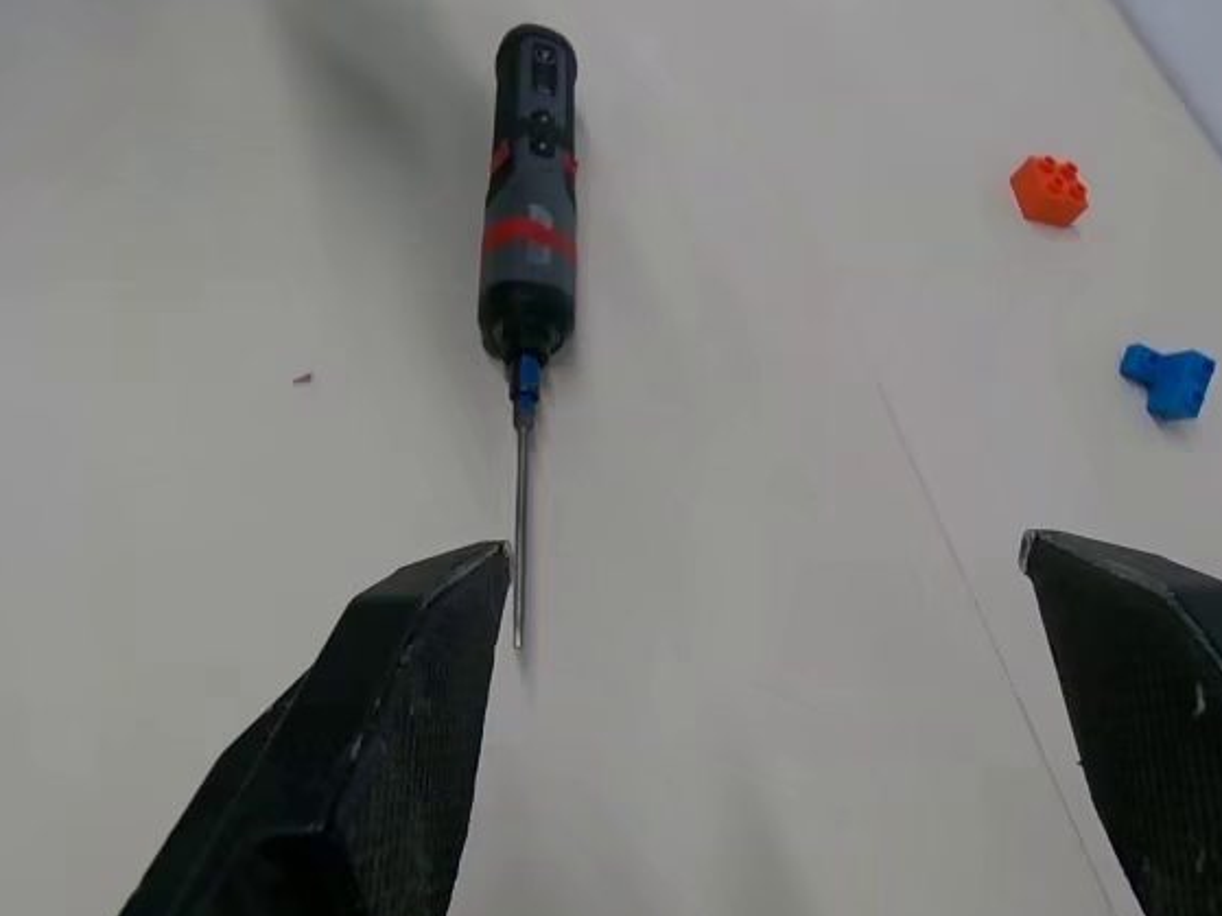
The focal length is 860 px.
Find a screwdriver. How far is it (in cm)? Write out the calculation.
Location: (532, 180)
Opposite edges: (482, 336), (571, 336)
Size in the image = 571 − 482 = 89 px
Actual size ≈ 3.1 cm
Distance from the camera = focal length × actual size ÷ size in the image = 860 × 3.1 ÷ 89 = 30.0 cm
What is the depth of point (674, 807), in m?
0.257
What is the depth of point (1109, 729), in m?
0.083
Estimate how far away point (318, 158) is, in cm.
31.5
